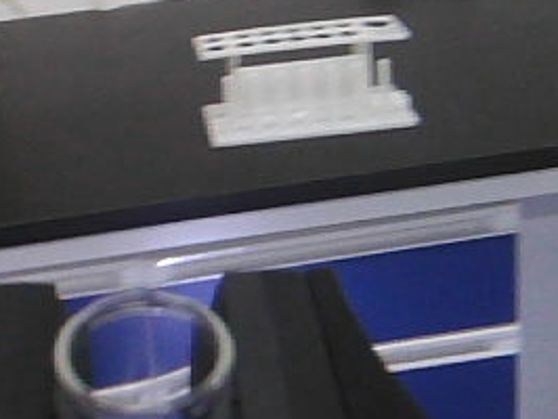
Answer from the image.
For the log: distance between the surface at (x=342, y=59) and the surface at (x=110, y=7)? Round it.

I get 62cm.

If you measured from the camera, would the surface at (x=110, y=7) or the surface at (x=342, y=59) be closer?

The surface at (x=342, y=59), it seems.

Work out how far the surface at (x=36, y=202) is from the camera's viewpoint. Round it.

Approximately 99cm.

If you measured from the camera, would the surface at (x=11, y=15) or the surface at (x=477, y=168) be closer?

The surface at (x=477, y=168), by the look of it.

